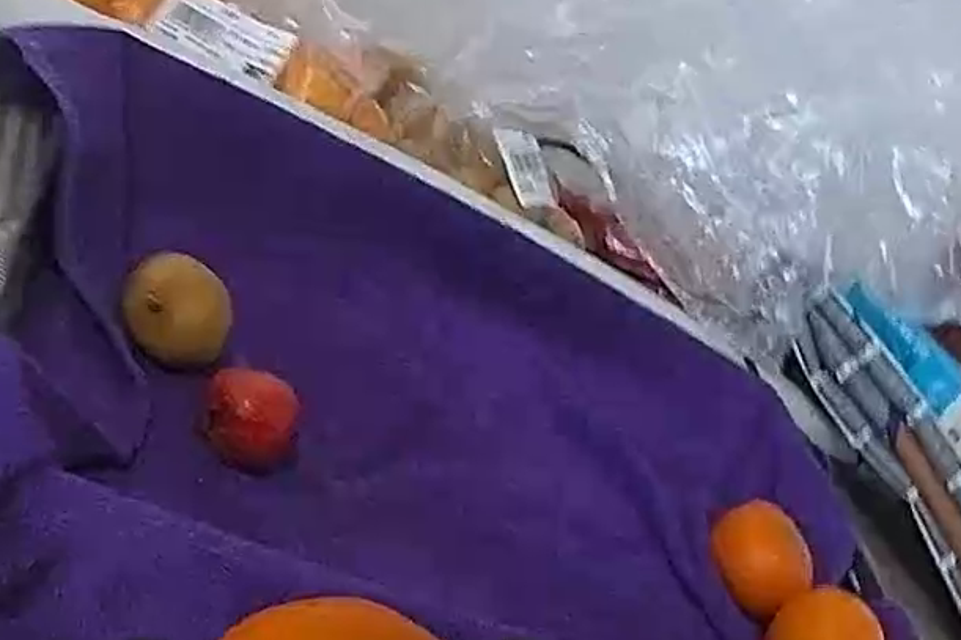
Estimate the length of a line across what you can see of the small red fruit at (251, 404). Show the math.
Real size ~ 2.3 cm
Edge pixels: (241, 467), (258, 369)
Size in pixels = sqrt((258 - 241)**2 + (467 - 369)**2) = 99 px
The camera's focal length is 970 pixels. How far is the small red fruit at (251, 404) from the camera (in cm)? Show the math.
Depth = focal length * real size / size in pixels = 970 * 2.3 / 99 = 22.5 cm
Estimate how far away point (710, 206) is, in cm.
46.1
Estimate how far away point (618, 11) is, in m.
0.453
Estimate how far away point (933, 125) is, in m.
0.404
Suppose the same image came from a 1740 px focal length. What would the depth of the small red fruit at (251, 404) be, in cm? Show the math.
Depth = focal length * real size / size in pixels = 1740 * 2.3 / 99 = 40.4 cm
